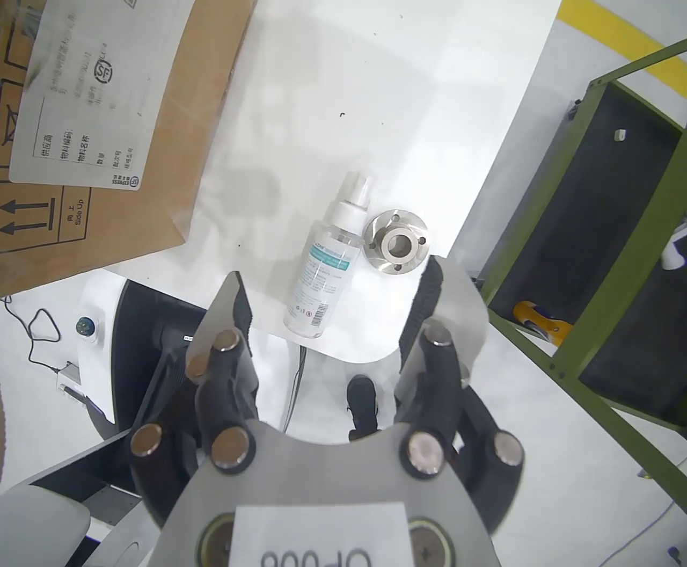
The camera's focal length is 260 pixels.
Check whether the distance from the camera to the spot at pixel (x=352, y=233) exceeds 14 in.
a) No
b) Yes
a
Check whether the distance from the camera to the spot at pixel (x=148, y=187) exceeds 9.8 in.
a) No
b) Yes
a
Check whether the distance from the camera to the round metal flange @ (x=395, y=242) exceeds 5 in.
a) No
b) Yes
b
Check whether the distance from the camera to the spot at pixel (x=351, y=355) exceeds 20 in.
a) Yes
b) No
b
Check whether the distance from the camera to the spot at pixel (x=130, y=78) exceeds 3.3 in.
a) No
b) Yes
b
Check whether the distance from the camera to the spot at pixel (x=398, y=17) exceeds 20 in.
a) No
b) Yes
a
